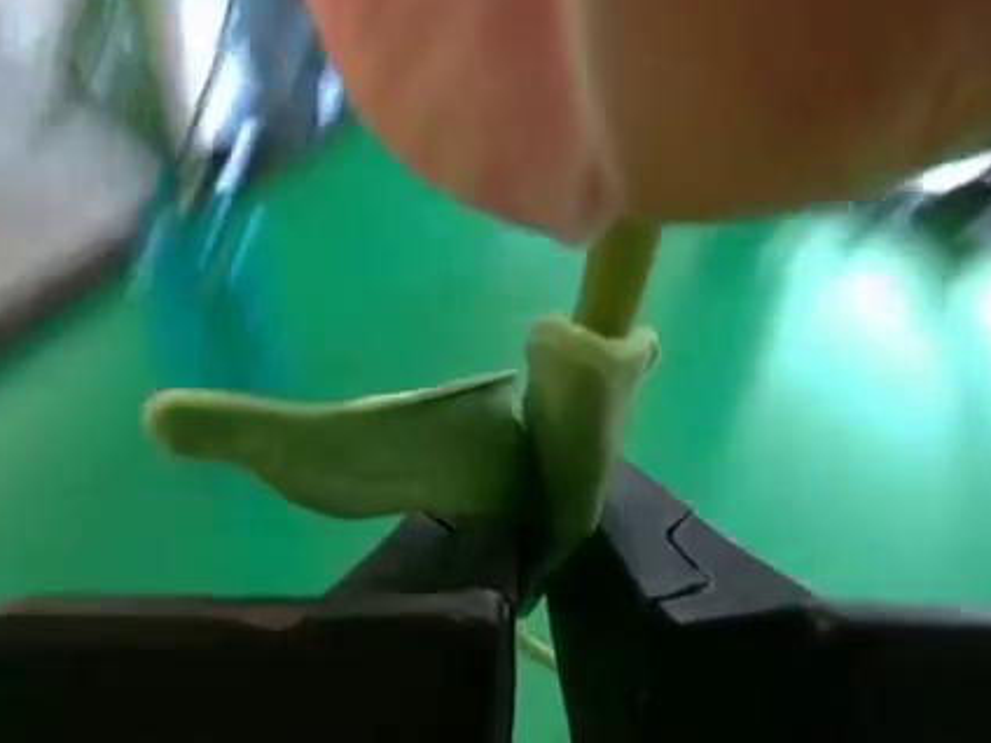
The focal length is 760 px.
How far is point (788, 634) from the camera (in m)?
0.043
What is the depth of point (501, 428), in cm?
8.2
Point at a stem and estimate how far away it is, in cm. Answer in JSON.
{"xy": [620, 253], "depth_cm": 7.6}
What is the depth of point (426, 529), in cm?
7.3
